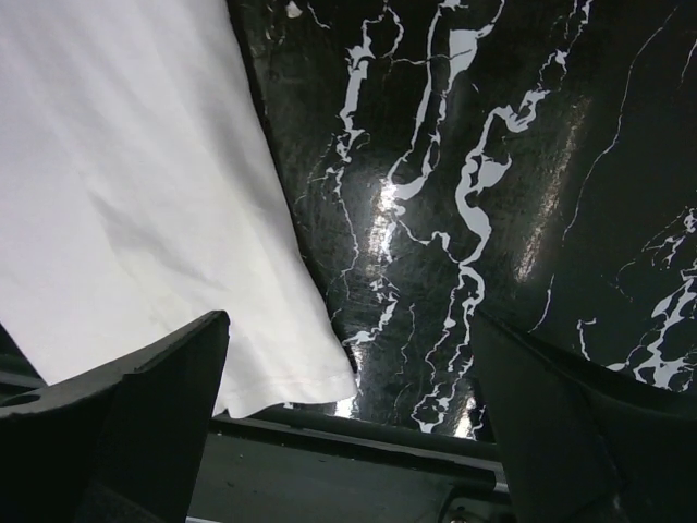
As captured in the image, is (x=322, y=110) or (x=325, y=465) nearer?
(x=322, y=110)

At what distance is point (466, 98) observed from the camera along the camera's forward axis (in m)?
0.206

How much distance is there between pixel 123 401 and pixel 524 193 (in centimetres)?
20.9

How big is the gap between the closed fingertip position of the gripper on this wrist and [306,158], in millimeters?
111

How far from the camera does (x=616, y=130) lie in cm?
20.8

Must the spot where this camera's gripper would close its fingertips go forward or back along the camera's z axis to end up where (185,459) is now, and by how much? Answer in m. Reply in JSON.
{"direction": "back", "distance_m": 0.038}

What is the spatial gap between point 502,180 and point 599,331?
122 mm

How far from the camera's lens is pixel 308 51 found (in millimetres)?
202

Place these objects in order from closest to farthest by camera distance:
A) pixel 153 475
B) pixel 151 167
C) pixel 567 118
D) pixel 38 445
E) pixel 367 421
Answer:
pixel 38 445 → pixel 153 475 → pixel 567 118 → pixel 151 167 → pixel 367 421

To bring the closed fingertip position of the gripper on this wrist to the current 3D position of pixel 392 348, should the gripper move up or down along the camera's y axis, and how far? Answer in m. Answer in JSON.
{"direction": "down", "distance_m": 0.035}

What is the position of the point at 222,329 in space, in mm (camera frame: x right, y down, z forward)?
(-44, 21, 144)

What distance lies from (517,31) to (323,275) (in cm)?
16.1

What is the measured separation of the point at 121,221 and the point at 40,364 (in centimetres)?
14.7

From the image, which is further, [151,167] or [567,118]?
[151,167]

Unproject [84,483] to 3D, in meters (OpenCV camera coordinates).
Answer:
(-0.045, 0.036, 0.070)

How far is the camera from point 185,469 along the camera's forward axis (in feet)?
0.367

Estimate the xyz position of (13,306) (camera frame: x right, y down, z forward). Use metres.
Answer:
(-0.227, 0.027, 0.282)

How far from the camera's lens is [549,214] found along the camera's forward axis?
0.756ft

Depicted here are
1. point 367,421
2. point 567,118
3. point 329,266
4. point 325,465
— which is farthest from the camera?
point 325,465

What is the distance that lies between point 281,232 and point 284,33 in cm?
10.0

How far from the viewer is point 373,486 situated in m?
0.353

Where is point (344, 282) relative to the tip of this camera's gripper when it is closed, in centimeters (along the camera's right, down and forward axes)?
(-0.3, -0.9, 11.3)

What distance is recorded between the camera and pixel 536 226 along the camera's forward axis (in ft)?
0.770

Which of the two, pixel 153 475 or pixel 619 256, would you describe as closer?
pixel 153 475

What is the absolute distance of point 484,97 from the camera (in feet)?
0.673

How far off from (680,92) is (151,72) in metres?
0.251

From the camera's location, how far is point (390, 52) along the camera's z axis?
0.199 meters
